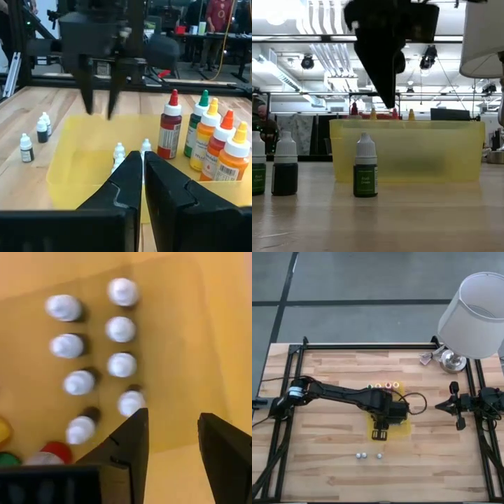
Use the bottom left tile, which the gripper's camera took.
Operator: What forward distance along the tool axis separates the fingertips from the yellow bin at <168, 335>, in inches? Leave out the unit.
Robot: 3.9
